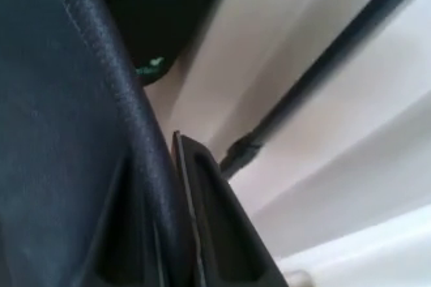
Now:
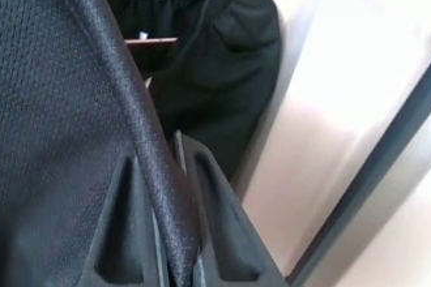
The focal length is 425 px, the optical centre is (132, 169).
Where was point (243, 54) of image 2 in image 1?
out of view
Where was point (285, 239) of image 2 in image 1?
[237, 88]
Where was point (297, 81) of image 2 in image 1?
out of view
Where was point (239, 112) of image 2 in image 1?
out of view
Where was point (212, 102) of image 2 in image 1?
out of view
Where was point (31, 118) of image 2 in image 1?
[107, 104]
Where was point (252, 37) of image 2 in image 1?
out of view
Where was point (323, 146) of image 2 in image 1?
out of view
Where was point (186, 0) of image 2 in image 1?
out of view
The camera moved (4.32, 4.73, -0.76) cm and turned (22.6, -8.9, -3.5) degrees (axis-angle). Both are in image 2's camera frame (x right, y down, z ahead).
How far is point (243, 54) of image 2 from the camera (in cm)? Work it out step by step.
Same point in image 1: out of view, so can't triangulate
Estimated depth: about 52.4 cm
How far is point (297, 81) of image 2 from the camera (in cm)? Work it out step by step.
Same point in image 1: out of view, so can't triangulate
Estimated depth: about 56.5 cm
